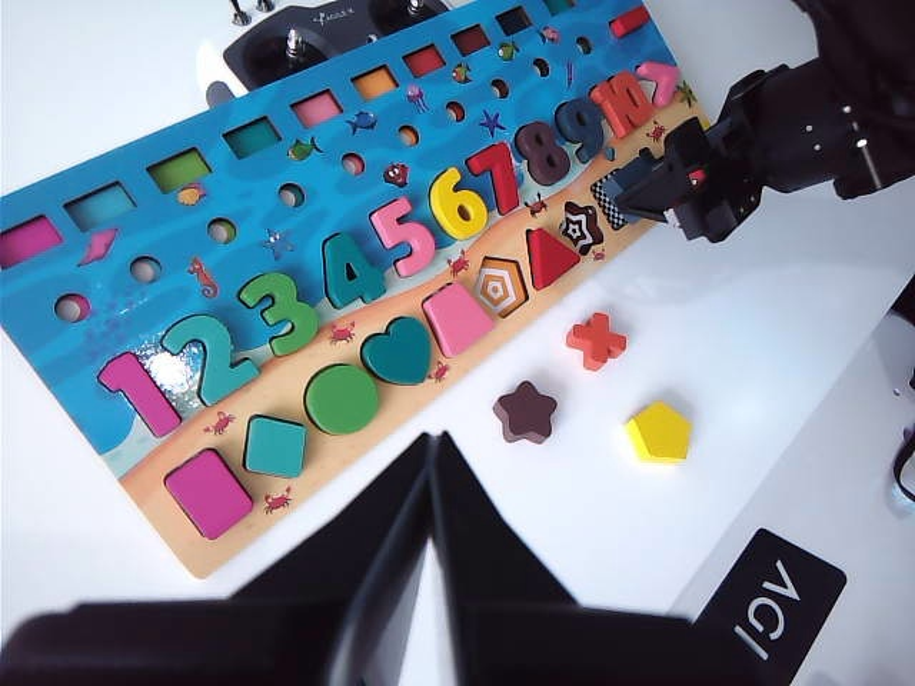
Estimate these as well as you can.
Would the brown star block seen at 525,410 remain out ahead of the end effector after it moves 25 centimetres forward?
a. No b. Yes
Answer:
a.
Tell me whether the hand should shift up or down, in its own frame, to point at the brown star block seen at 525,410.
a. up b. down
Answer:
b.
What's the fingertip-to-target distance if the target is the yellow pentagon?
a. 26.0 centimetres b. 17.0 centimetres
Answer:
a.
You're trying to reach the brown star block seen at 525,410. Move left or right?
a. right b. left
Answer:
a.
